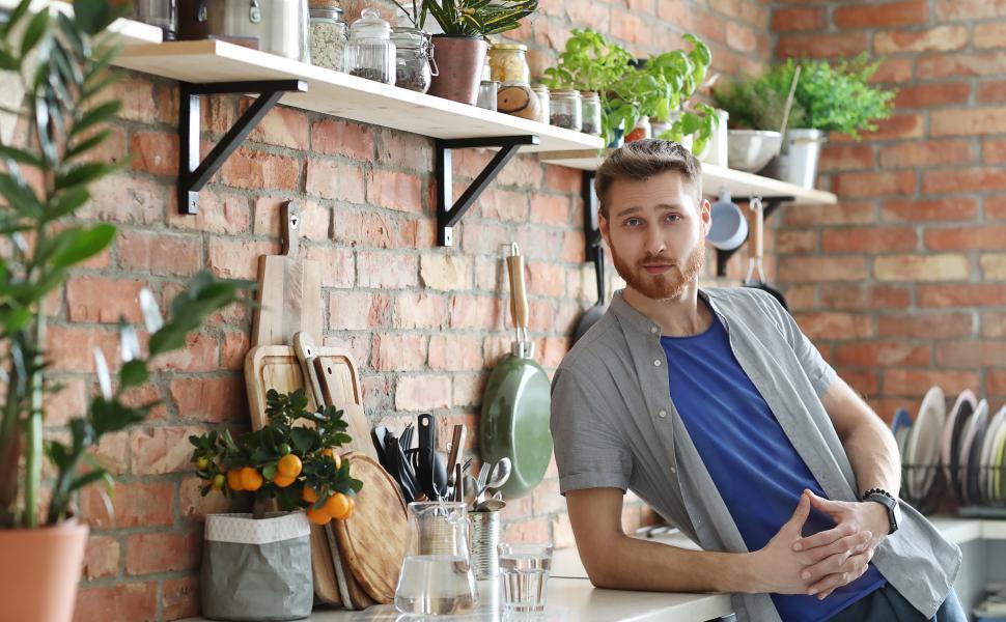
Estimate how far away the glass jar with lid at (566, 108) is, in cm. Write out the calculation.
Edges: (566, 90), (566, 129)
Real size ≈ 7.5 cm
Size in pixels = 129 - 90 = 39 px
Focal length ≈ 1350 px
Depth = focal length * real size / size in pixels = 1350 * 7.5 / 39 = 259.6 cm
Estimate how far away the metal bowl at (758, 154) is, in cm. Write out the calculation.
Edges: (728, 151), (779, 151)
Real size ≈ 13.2 cm
Size in pixels = 779 - 728 = 51 px
Depth = focal length * real size / size in pixels = 1350 * 13.2 / 51 = 349.4 cm
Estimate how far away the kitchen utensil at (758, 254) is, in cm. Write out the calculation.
Edges: (759, 198), (788, 311)
Real size ≈ 30.9 cm
Size in pixels = sqrt((788 - 759)^2 + (311 - 198)^2) = 117 px
Depth = focal length * real size / size in pixels = 1350 * 30.9 / 117 = 356.5 cm
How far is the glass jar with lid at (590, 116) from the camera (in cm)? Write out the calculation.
Edges: (591, 92), (592, 135)
Real size ≈ 8.7 cm
Size in pixels = sqrt((592 - 591)^2 + (135 - 92)^2) = 43 px
Depth = focal length * real size / size in pixels = 1350 * 8.7 / 43 = 273.1 cm
